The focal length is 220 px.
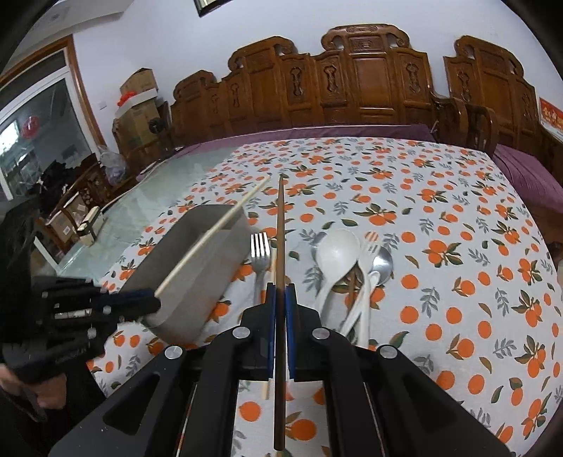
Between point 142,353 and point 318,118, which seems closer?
point 142,353

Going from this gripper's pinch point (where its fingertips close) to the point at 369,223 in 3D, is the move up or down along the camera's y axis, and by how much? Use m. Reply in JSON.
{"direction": "up", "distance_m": 0.057}

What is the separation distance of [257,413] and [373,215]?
298mm

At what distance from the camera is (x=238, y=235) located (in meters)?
0.28

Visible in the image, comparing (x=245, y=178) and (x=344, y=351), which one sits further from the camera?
(x=245, y=178)

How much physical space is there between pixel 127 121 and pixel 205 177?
1.74 m

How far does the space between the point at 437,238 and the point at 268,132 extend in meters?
1.24

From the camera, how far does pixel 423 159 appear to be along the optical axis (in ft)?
1.34

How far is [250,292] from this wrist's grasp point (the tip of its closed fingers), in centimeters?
13.7

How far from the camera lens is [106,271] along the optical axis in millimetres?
383

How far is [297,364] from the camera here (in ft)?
0.22

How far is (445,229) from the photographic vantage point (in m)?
0.25

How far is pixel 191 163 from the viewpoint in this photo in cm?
78.4

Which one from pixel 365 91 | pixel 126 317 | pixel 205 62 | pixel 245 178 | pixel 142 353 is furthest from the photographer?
pixel 205 62

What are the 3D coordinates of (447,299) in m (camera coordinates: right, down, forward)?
(0.183, 0.068, 0.177)

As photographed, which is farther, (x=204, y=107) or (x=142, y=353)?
(x=204, y=107)

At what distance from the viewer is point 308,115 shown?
1168mm

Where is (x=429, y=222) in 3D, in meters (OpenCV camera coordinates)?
(0.222, -0.022, 0.266)

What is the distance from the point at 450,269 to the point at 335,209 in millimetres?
199

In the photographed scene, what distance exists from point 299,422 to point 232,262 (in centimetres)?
20.5

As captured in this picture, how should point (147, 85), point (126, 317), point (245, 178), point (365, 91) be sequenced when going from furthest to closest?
point (147, 85) → point (365, 91) → point (245, 178) → point (126, 317)

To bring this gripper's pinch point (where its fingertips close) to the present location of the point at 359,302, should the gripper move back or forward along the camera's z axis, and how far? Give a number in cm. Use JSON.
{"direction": "forward", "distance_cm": 7.1}

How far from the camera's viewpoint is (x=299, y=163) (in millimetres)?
505

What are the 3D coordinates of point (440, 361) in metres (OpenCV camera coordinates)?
(0.150, 0.116, 0.135)

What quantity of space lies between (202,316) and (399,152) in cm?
53.9

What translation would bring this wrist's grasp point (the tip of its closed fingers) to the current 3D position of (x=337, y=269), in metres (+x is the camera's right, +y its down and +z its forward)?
(0.064, 0.000, 0.108)

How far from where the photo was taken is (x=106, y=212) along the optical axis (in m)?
0.72
